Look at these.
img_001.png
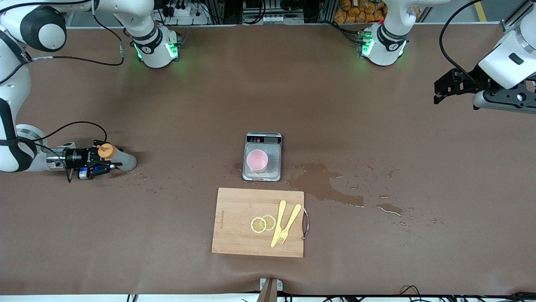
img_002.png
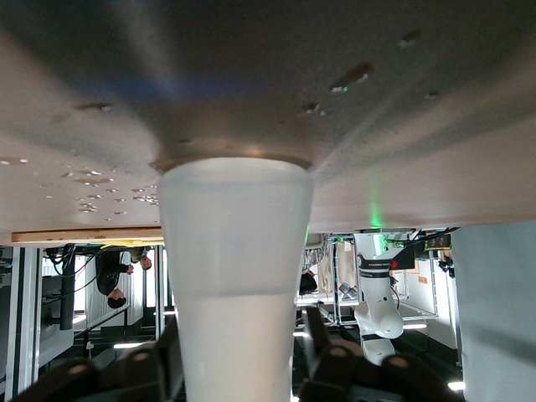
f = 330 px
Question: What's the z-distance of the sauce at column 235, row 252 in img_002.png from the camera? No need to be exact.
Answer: around 114 mm

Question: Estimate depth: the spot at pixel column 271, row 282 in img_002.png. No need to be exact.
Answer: around 119 mm

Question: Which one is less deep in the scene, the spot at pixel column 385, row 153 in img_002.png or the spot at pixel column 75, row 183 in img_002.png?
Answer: the spot at pixel column 385, row 153 in img_002.png

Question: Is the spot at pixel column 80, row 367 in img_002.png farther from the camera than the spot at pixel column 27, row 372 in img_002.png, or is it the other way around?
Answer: the spot at pixel column 27, row 372 in img_002.png

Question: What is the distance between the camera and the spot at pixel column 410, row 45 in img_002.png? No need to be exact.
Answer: around 55 mm

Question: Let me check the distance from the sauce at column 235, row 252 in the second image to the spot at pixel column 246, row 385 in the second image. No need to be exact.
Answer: around 49 mm

